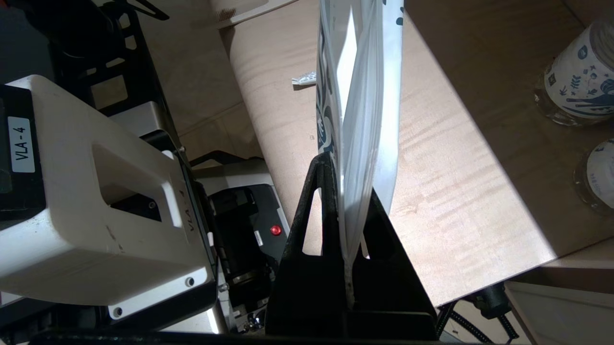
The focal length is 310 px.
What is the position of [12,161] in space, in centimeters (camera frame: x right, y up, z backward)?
(-17.9, 0.7, -18.4)

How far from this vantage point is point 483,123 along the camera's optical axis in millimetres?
305

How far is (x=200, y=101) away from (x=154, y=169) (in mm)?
999

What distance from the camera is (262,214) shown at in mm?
844

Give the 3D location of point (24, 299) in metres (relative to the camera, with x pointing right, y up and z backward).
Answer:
(-0.340, -0.150, -0.364)

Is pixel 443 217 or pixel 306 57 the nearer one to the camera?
pixel 443 217

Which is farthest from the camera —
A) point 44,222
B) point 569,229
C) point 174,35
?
point 174,35

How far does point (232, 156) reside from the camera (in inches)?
36.59

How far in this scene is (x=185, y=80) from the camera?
4.357 ft

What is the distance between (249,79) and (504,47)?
0.278 m

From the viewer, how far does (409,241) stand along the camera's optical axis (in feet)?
0.931

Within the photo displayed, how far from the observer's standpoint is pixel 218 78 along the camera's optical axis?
1301mm

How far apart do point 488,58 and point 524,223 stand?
172 mm

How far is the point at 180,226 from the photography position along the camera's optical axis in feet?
1.244

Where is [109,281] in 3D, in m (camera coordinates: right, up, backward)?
(-0.189, -0.101, -0.287)

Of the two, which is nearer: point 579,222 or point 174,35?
point 579,222

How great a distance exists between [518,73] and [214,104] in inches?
44.90

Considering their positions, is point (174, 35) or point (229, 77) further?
point (174, 35)

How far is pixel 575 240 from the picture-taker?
0.878 ft

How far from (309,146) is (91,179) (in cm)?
19.1

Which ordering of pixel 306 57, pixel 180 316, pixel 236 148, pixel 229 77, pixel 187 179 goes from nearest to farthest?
1. pixel 306 57
2. pixel 180 316
3. pixel 187 179
4. pixel 236 148
5. pixel 229 77

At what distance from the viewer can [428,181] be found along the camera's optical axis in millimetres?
296

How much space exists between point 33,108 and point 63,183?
5.5 centimetres
